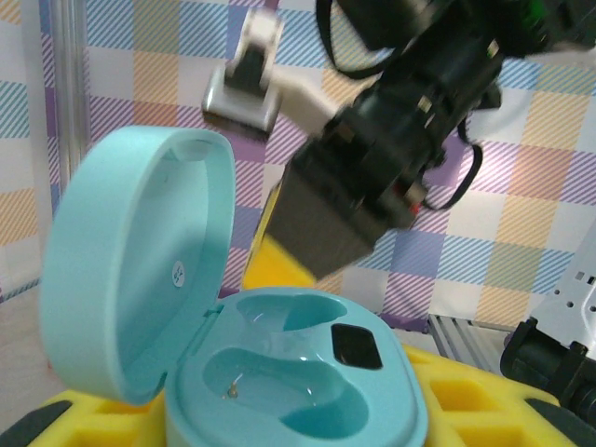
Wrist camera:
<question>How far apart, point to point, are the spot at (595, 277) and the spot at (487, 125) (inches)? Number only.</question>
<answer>14.3</answer>
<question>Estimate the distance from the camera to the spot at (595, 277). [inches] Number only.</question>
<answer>13.3</answer>
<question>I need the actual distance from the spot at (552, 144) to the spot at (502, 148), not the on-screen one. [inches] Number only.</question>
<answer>3.2</answer>
